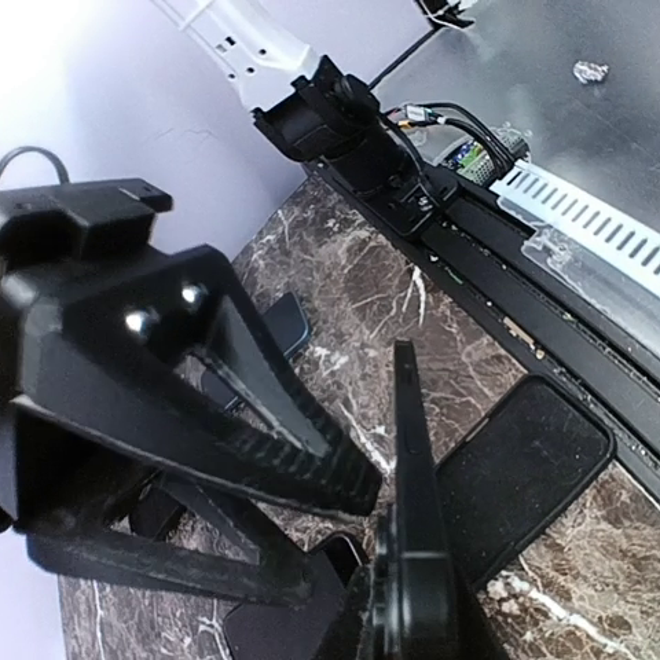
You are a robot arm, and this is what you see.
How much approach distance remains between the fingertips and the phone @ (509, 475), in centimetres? 14 centimetres
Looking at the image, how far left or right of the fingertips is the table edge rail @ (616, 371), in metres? Right 0.12 metres
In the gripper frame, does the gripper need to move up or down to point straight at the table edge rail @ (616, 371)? Down
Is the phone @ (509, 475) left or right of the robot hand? Right
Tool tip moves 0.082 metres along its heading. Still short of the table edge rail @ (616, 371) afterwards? Yes
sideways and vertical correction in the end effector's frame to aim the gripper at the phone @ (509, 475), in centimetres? Right 6 centimetres; down 9 centimetres
